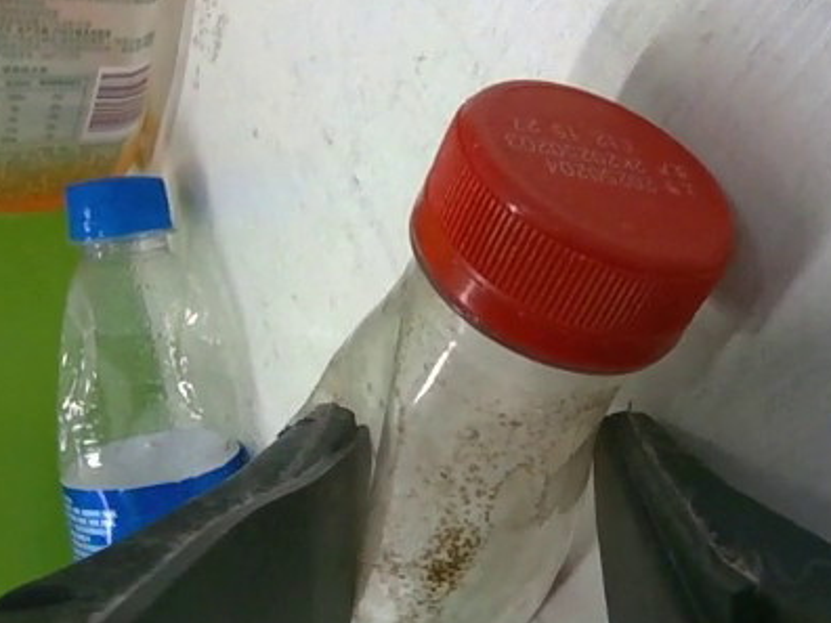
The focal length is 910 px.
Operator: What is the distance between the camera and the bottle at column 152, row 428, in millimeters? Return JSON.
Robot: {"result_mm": 286}
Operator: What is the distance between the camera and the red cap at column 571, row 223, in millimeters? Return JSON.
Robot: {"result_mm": 100}
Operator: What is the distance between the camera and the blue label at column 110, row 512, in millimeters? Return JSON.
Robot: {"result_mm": 278}
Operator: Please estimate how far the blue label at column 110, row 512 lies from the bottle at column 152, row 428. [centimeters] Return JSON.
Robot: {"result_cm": 2.8}
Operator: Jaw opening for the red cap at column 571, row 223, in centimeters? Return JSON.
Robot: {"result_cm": 3.6}
